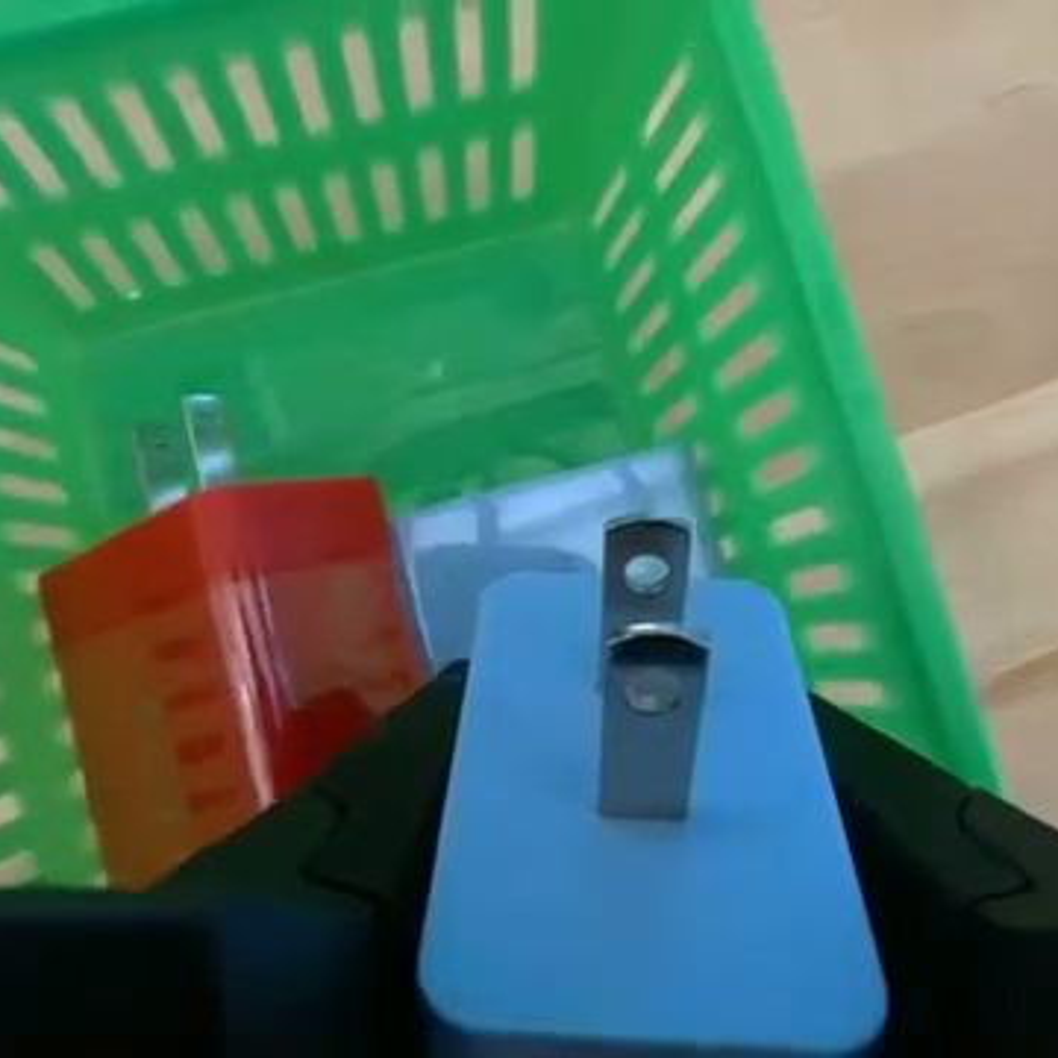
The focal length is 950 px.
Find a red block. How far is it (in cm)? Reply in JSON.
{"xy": [230, 636], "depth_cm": 10.5}
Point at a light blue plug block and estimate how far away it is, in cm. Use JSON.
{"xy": [642, 853], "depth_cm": 6.6}
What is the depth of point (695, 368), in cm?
13.2
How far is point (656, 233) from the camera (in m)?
0.13
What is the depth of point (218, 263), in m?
0.14
